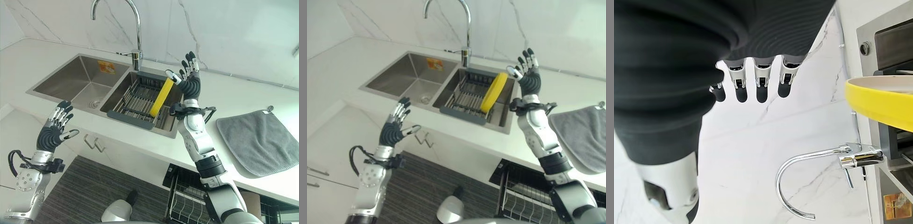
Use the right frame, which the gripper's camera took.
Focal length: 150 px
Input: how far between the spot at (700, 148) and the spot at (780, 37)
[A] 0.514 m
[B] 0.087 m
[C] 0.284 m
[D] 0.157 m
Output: A
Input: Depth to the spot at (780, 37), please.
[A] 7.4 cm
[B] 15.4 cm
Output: A
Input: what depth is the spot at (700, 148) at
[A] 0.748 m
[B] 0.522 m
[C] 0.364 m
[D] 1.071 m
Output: B
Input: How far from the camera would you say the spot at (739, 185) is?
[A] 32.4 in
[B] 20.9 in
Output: B
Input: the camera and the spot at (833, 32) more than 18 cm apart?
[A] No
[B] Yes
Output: B
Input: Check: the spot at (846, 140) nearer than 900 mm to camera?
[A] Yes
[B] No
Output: A
